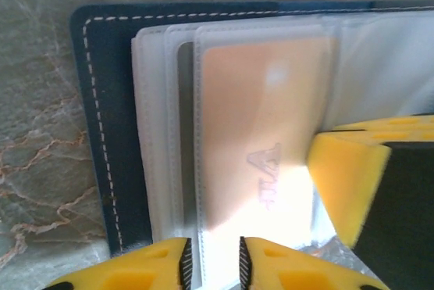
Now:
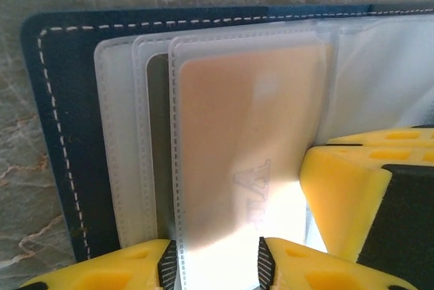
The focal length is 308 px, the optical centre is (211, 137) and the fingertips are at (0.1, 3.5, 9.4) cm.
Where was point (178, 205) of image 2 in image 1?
[199, 181]
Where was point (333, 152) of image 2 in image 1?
[338, 138]
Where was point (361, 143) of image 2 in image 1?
[363, 128]
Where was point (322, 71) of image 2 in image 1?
[327, 61]
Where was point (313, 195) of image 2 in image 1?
[320, 176]
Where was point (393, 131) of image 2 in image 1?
[394, 119]
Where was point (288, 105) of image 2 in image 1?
[297, 93]
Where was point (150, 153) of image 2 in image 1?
[178, 133]
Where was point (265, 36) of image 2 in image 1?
[276, 28]
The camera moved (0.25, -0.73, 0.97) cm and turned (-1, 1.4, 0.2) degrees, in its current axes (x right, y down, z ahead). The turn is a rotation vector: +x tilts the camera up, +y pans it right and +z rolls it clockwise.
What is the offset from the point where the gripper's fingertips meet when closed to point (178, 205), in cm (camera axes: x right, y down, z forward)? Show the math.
In image 1: (199, 181)
Lens distortion: small
Corrected for the turn = (199, 181) rotated by (1, -1.4, -0.2) degrees = (192, 176)
Parallax in y = 176 - 205 = -29 px
Pixels from centre = 176 - 137 = 39 px
Depth = (focal length * move down - pixels from centre * move ahead) / parallax = (308 * (-0.73) - 39 * 0.97) / (-29) = (-224.84 - 37.83) / (-29) = -262.67 / (-29) = 9.1 cm
Right of the camera = (x - centre x) * depth / focal length = (178 - 211) * 9.1 / 308 = -1.0 cm
Down from the camera = (y - centre y) * depth / focal length = (205 - 137) * 9.1 / 308 = 2.0 cm
Offset = (right, down, depth) - fingertips = (-1.0, 2.0, 9.1) - (0.1, 3.5, 9.4) = (-1.1, -1.5, -0.3) cm
Between the fingers? maybe
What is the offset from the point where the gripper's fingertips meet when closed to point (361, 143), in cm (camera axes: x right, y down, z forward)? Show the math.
In image 1: (363, 128)
Lens distortion: small
Corrected for the turn = (363, 128) rotated by (1, -1.4, -0.2) degrees = (354, 122)
Parallax in y = 122 - 143 = -21 px
Pixels from centre = 122 - 137 = -15 px
Depth = (focal length * move down - pixels from centre * move ahead) / parallax = (308 * (-0.73) - (-15) * 0.97) / (-21) = (-224.84 - (-14.55)) / (-21) = -210.29 / (-21) = 10.0 cm
Right of the camera = (x - centre x) * depth / focal length = (361 - 211) * 10.0 / 308 = 4.9 cm
Down from the camera = (y - centre y) * depth / focal length = (143 - 137) * 10.0 / 308 = 0.2 cm
Offset = (right, down, depth) - fingertips = (4.9, 0.2, 10.0) - (0.1, 3.5, 9.4) = (4.8, -3.3, 0.6) cm
Between the fingers? no
